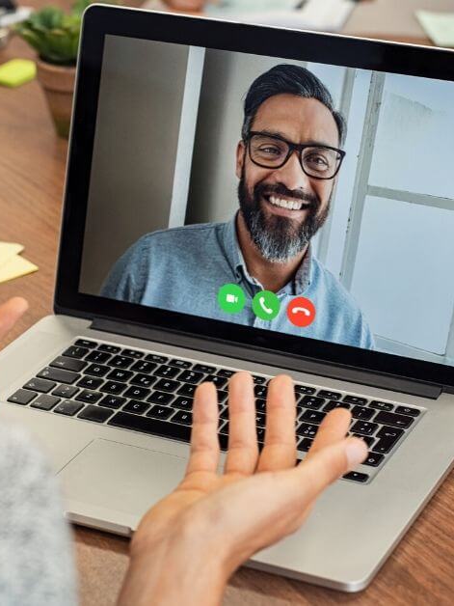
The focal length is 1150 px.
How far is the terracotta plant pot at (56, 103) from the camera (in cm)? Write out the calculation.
Endpoints: (59, 65), (59, 138)
Real size ≈ 9.0 cm
Size in pixels = 138 − 65 = 73 px
Distance from the camera = focal length × real size ÷ size in pixels = 1150 × 9.0 ÷ 73 = 141.8 cm
